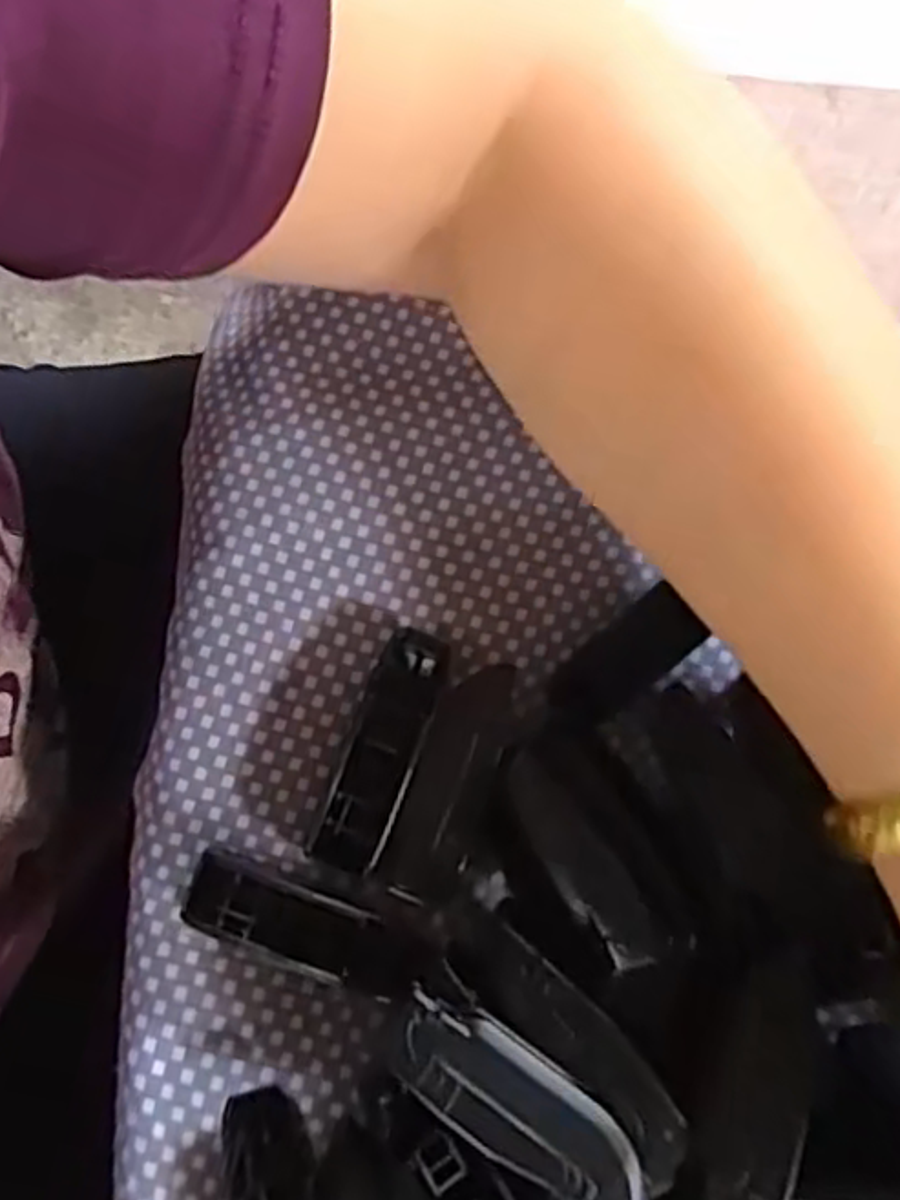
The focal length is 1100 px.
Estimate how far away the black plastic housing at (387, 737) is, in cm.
25.8
